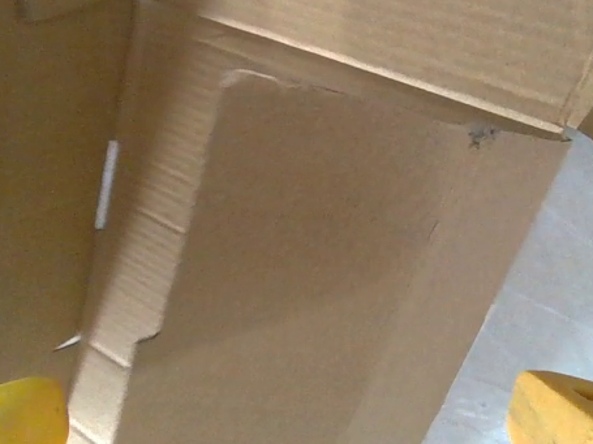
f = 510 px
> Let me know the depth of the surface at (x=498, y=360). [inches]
6.1 in.
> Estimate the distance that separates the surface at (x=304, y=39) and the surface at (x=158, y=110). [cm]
They're about 6.3 cm apart.
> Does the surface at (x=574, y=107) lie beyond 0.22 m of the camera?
No
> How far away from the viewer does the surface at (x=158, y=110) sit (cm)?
I'd say 18.7 cm.
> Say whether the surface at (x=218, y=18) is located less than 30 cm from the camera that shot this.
Yes
